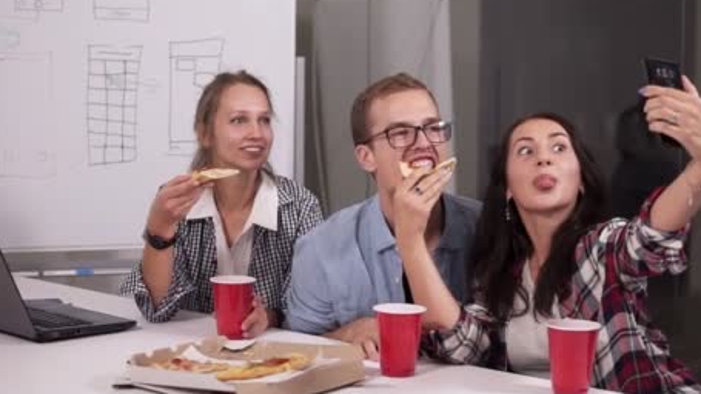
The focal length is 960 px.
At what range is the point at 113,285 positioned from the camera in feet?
10.8

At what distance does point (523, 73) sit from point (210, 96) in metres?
1.51

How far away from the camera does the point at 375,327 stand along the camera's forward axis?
6.55 feet

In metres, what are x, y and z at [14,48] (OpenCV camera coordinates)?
(-1.07, -0.48, 3.11)

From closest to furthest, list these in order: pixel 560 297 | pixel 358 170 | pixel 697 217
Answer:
1. pixel 560 297
2. pixel 697 217
3. pixel 358 170

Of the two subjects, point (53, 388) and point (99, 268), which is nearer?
point (53, 388)

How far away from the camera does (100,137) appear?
320 cm

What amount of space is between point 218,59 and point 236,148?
0.84m

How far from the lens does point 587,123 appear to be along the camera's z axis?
3523 mm

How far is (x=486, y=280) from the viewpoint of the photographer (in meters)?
1.99

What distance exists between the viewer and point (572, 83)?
3.57 meters

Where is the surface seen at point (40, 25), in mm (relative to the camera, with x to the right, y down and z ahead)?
(-998, -554, 3139)

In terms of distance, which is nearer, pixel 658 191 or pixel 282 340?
pixel 658 191

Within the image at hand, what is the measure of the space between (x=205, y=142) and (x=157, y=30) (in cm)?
66

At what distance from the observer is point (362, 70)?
4181mm

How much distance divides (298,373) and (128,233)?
1.85 metres

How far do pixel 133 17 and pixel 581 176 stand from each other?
5.86ft

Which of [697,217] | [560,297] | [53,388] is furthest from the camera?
[697,217]

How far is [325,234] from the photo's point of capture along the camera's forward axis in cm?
224

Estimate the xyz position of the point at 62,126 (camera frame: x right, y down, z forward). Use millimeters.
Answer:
(-937, -228, 3164)

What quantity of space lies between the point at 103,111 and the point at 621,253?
196 cm

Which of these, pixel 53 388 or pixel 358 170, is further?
pixel 358 170

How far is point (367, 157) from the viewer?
2.23 metres
